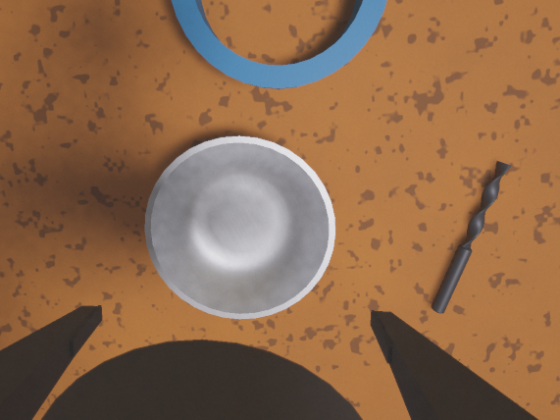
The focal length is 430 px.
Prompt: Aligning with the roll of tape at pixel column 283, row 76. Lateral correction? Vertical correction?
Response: 1.7 centimeters right, then 7.8 centimeters up

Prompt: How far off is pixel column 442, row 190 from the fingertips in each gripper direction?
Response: 10.2 centimeters right, then 2.0 centimeters up, then 9.7 centimeters forward

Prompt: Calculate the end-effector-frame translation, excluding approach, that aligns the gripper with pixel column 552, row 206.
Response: 16.0 centimeters right, then 1.2 centimeters up

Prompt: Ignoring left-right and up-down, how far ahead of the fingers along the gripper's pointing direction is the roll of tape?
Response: 7.3 centimeters

